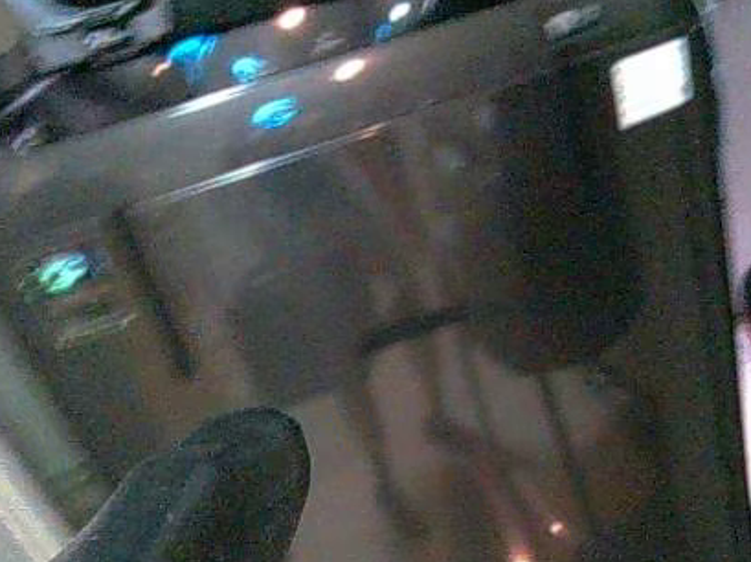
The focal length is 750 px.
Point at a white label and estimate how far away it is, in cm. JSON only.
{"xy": [649, 79], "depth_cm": 56.5}
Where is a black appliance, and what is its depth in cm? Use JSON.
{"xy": [175, 171], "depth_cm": 47.9}
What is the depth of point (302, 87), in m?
0.482
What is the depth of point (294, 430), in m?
0.105
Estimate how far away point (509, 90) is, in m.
0.525
